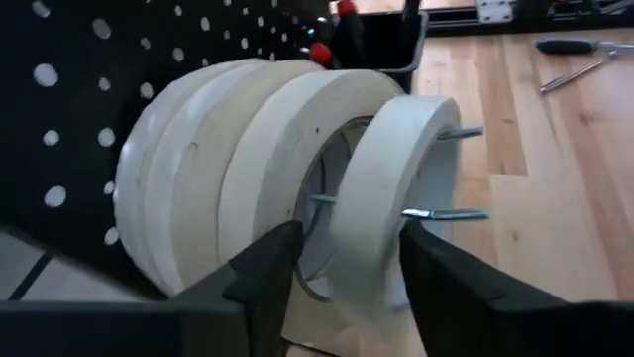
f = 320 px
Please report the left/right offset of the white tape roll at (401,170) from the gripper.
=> 15 millimetres right
